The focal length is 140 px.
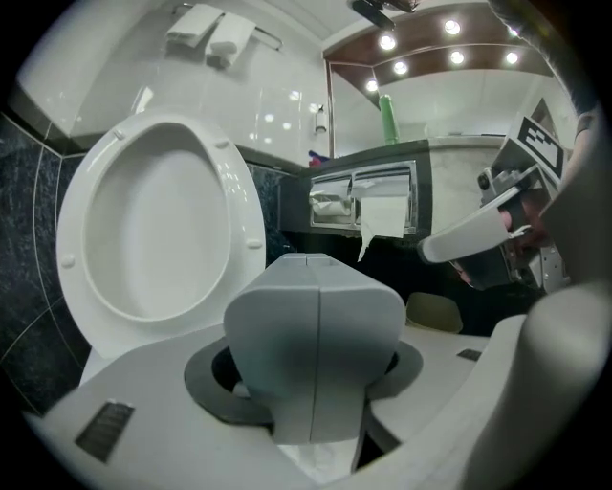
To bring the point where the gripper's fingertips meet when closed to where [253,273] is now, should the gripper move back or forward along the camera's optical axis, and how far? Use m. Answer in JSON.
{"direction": "forward", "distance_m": 0.130}

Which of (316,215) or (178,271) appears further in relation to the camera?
(316,215)

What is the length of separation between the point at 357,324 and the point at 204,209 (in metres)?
0.281

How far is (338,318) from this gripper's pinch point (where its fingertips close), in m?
0.054

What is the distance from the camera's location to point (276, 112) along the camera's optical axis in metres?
0.518

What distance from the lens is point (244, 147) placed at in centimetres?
46.2

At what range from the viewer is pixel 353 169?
353 mm

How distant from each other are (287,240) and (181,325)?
531 mm

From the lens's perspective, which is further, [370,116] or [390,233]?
[370,116]

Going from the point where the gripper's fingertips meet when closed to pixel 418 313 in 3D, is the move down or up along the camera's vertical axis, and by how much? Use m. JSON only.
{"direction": "down", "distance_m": 0.268}

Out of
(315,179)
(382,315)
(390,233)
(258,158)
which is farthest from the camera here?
(258,158)

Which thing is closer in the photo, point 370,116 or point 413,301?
point 413,301

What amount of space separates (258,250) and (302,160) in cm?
59.0

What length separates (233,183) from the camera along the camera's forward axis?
0.758 ft

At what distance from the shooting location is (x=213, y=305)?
17.3 cm

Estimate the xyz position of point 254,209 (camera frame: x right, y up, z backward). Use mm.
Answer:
(-93, 64, -260)

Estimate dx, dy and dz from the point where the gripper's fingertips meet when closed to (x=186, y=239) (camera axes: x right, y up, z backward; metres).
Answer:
(-0.207, 0.060, -0.097)

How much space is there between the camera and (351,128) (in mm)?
779

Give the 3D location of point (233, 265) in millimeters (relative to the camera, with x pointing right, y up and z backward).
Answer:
(-105, -33, -202)

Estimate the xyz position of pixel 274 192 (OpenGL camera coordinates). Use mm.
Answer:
(-123, 211, -580)

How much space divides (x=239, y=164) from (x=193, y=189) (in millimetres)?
99

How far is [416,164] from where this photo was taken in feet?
0.803

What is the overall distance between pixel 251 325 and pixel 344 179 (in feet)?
1.321

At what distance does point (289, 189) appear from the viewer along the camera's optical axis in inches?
21.53

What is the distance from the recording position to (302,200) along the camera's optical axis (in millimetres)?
499

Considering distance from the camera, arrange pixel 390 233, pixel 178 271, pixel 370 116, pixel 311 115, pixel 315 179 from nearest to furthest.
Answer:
pixel 178 271 < pixel 390 233 < pixel 315 179 < pixel 311 115 < pixel 370 116

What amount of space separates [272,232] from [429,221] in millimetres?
527
